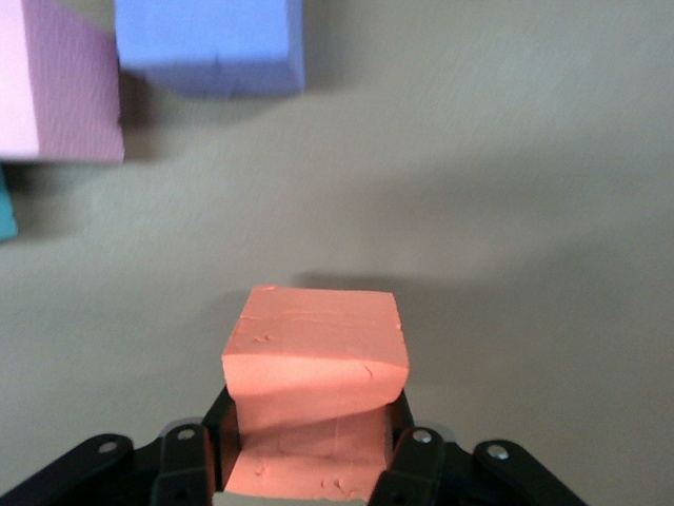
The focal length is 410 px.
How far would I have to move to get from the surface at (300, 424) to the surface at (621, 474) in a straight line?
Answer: 22.7 cm.
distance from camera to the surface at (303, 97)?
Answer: 20.5 cm.
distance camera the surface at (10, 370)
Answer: 22.8 cm.
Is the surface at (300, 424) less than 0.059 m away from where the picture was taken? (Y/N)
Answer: N.
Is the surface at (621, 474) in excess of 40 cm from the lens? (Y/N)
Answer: N.
